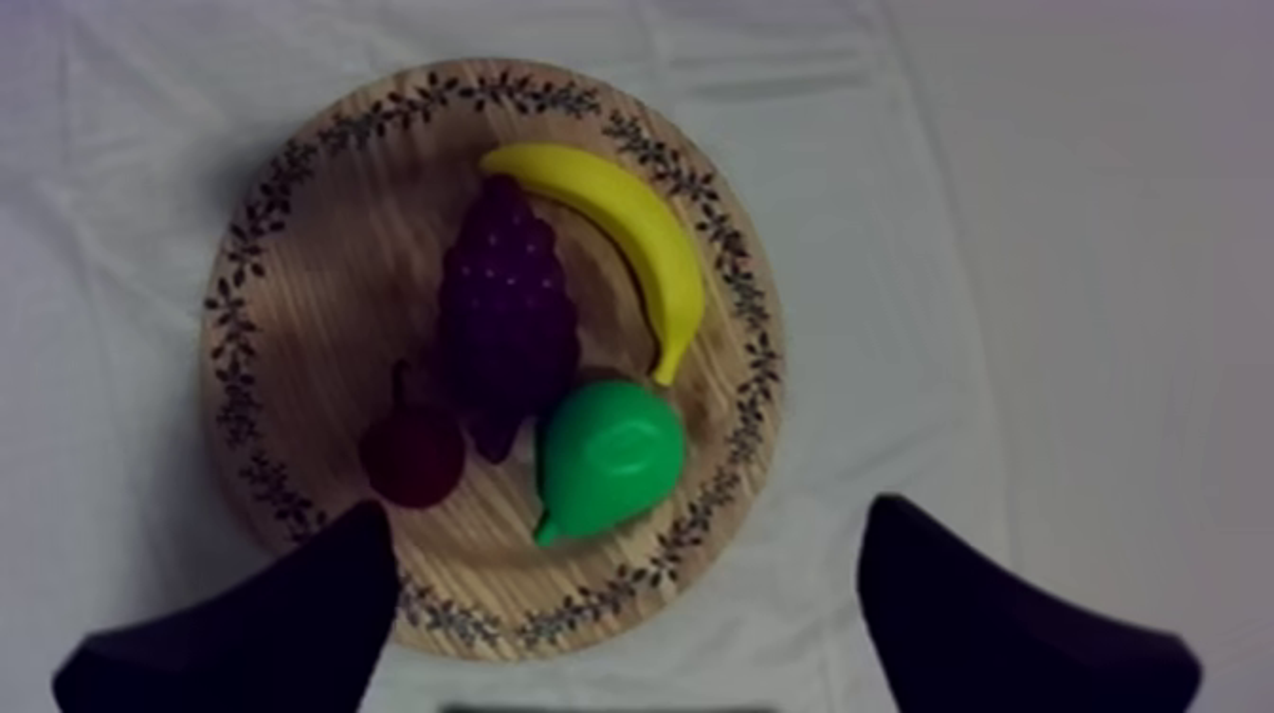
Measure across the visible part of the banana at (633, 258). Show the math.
Actual span ≈ 12.2 cm
Endpoints: (538, 143), (695, 333)
Span in the image = sqrt((695 - 538)^2 + (333 - 143)^2) = 246 px
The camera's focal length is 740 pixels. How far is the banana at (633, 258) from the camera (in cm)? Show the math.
Distance = focal length * actual span / span in the image = 740 * 12.2 / 246 = 36.7 cm
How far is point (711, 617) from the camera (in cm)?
40.0
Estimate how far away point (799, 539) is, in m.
0.426
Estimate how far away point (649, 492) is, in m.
0.331
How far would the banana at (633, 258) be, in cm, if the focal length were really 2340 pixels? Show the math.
Distance = focal length * actual span / span in the image = 2340 * 12.2 / 246 = 116.0 cm
